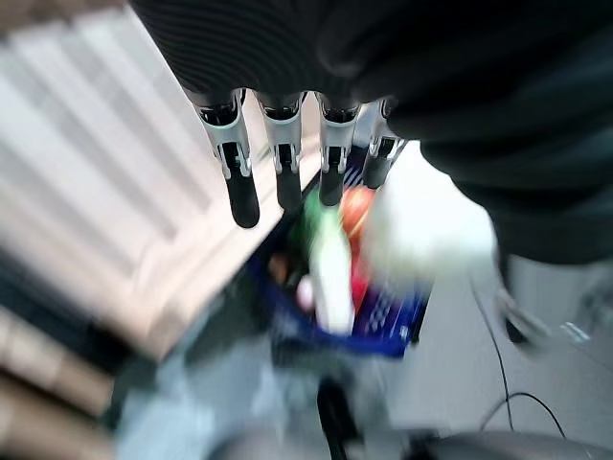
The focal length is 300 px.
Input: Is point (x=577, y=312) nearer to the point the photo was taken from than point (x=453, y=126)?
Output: no
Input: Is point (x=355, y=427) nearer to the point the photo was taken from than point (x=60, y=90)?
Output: no
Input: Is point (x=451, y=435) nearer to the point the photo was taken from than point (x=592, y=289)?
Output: no
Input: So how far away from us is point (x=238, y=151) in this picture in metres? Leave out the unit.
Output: 0.128
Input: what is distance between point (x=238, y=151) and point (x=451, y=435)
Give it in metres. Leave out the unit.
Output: 0.437
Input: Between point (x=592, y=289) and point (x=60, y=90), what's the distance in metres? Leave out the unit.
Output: 0.501
